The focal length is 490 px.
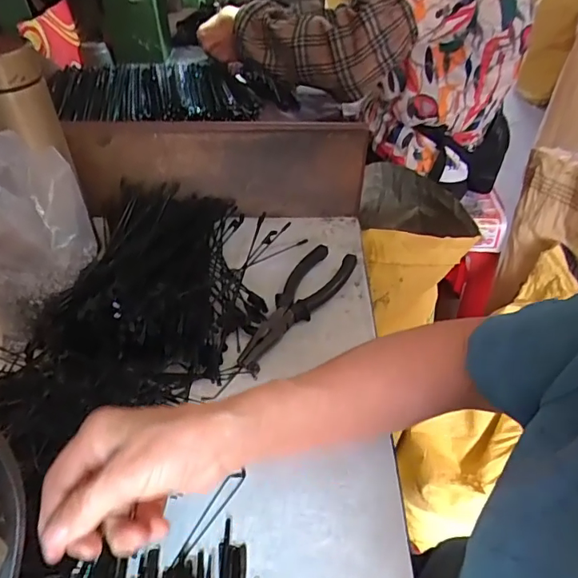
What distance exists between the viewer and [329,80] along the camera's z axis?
2.554 feet

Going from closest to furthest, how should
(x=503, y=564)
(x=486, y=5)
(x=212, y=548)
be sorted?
(x=503, y=564)
(x=212, y=548)
(x=486, y=5)

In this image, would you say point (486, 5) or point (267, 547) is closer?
point (267, 547)

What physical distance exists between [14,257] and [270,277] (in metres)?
0.246

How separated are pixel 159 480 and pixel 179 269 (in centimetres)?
28.7

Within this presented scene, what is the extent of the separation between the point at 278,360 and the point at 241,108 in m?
0.526

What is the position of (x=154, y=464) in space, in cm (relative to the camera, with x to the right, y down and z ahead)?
(-7.3, 9.6, 26.8)

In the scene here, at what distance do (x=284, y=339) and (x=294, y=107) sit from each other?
541mm

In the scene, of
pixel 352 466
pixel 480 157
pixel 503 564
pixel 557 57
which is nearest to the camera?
pixel 503 564

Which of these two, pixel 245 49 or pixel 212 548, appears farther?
pixel 245 49

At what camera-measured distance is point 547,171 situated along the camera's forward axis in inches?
37.15

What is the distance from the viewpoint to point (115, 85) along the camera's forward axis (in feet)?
2.602

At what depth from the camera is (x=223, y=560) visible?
0.332 m

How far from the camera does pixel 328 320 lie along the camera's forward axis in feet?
1.613

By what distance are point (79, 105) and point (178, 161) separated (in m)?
0.301

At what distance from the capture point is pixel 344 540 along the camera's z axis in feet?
1.111

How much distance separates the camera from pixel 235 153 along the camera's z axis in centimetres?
56.8

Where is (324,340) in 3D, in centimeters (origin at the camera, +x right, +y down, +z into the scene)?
(3.5, 5.0, 47.4)

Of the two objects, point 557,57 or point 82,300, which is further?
point 557,57

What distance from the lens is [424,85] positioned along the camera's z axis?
2.764 ft

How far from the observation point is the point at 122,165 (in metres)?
0.583

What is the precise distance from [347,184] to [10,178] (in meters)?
0.349

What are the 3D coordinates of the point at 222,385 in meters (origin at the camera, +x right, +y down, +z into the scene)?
(-0.059, 0.086, 0.436)
